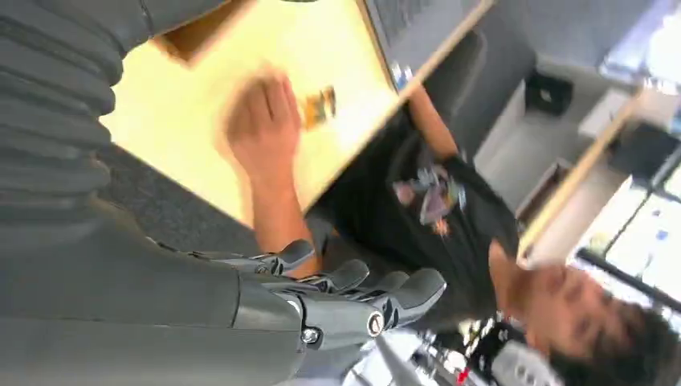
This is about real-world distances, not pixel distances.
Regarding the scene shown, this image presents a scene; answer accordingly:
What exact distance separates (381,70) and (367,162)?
329 millimetres

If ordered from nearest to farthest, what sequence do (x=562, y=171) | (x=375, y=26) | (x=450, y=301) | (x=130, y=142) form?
(x=130, y=142) → (x=375, y=26) → (x=450, y=301) → (x=562, y=171)

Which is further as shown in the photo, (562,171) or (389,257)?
(562,171)

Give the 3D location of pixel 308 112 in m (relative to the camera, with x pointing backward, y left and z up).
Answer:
(-0.538, 0.050, 0.128)

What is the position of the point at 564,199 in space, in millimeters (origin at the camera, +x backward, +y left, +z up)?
(-2484, -1612, -25)

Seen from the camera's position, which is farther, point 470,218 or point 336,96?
point 470,218

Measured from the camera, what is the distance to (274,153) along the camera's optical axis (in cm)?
44.2

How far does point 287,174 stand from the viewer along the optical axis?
47.5 cm

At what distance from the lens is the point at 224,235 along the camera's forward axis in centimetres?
159.8

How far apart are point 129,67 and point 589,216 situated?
288.5cm

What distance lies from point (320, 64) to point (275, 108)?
0.134 meters

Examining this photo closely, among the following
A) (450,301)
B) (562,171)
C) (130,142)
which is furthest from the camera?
(562,171)

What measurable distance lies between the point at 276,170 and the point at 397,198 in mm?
422

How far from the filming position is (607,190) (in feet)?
8.100

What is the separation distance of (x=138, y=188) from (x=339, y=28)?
40.41 inches

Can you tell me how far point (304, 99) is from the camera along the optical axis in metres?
0.521

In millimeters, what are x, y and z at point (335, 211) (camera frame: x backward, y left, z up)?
(-869, 14, -39)

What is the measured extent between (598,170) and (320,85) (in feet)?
9.179

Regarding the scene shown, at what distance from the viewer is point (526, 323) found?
2.205 ft

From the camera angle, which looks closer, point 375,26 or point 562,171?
point 375,26

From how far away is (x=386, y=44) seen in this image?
0.545m

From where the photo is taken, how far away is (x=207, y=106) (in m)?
0.424

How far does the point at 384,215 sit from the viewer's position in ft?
2.610
